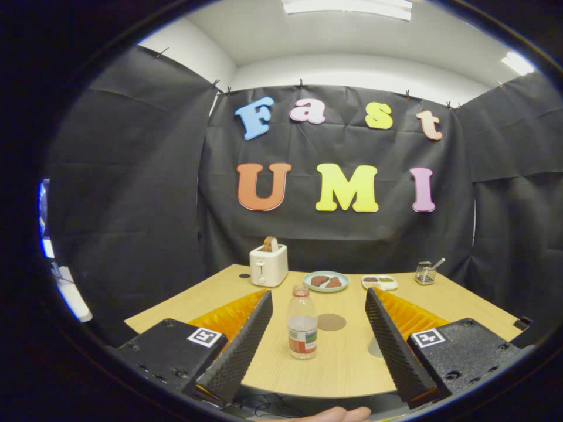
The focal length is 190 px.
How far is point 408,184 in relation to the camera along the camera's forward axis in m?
0.93

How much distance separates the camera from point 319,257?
0.99 m

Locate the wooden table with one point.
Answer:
(343,369)

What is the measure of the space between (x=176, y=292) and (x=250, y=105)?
4.778 feet

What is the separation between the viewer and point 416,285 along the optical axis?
2.073 ft

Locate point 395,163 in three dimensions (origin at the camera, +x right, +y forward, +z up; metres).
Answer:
(0.660, 0.963, 0.334)

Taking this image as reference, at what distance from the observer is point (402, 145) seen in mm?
959

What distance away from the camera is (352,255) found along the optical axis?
37.74 inches

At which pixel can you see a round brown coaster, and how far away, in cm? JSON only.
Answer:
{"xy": [332, 321], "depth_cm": 46.1}

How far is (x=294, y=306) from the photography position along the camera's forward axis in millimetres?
291

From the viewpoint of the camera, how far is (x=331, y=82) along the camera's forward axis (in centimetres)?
111.2

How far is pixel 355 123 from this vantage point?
1.03 m

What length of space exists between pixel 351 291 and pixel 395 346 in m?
0.72

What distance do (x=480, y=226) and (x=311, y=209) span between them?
1130 millimetres

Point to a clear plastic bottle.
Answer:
[301, 324]

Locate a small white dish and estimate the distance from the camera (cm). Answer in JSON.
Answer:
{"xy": [379, 282], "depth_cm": 69.9}

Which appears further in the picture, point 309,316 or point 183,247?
point 183,247

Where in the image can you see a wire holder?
[425, 272]

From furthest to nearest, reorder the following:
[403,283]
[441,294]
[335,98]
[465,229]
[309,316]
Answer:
[335,98], [465,229], [403,283], [441,294], [309,316]

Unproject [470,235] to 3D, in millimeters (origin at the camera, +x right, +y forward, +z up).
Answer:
(1209, 783, -172)

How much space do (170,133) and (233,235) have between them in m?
0.80

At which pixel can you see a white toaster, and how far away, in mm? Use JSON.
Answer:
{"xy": [268, 265], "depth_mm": 745}

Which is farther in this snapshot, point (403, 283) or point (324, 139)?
point (324, 139)
